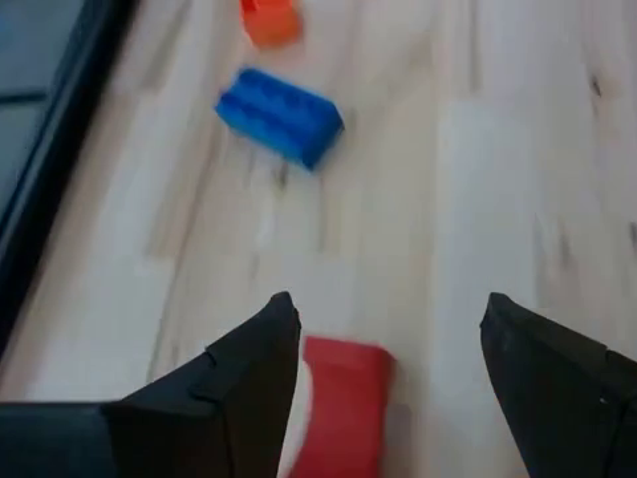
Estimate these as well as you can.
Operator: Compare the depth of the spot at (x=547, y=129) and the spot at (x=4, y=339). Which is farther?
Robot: spot at (x=4, y=339)
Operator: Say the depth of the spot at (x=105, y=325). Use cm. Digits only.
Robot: 23.0
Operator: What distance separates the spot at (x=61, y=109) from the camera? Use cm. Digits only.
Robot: 28.4
